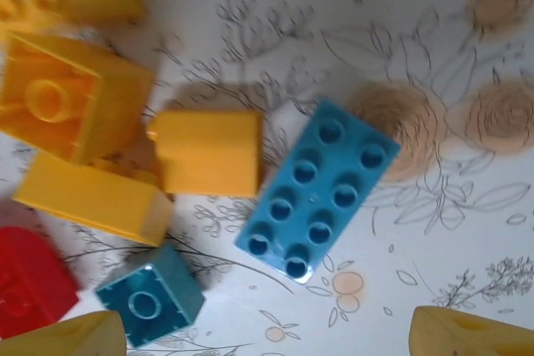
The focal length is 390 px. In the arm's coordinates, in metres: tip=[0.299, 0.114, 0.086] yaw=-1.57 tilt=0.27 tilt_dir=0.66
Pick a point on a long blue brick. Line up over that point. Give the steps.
Long blue brick: at (319, 202)
Going straight down, the gripper lands at: (288, 245)
Offset right in the picture ~ 0.011 m
Offset up in the picture ~ 0.016 m
Picture right, in the arm's axes = (cos(yaw), sin(yaw)) = (cos(-1.57), sin(-1.57)) = (0.001, -1.000)
Picture up, in the arm's axes = (-sin(yaw), cos(yaw)) = (1.000, 0.001)
Move = offset right * picture right + offset up * picture up = 0.011 * (0.001, -1.000) + 0.016 * (1.000, 0.001) = (0.016, -0.011) m
New position = tip + move = (0.299, 0.114) + (0.016, -0.011) = (0.315, 0.103) m
Distance to move = sqrt(0.016**2 + (-0.011)**2) = 0.019 m
Lined up before the move (within 0.02 m)? 0.019 < 0.02, so yes
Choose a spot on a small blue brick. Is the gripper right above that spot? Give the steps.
Small blue brick: at (149, 306)
Going straight down, the gripper lands at: (288, 245)
Offset right in the picture ~ -0.058 m
Offset up in the picture ~ -0.031 m
Picture right, in the arm's axes = (cos(yaw), sin(yaw)) = (cos(-1.57), sin(-1.57)) = (0.001, -1.000)
Picture up, in the arm's axes = (-sin(yaw), cos(yaw)) = (1.000, 0.001)
Move = offset right * picture right + offset up * picture up = -0.058 * (0.001, -1.000) + (-0.031) * (1.000, 0.001) = (-0.031, 0.058) m
New position = tip + move = (0.299, 0.114) + (-0.031, 0.058) = (0.268, 0.172) m
Distance to move = sqrt((-0.031)**2 + 0.058**2) = 0.066 m
Lined up (within 0.02 m)? 0.066 >= 0.02, so no
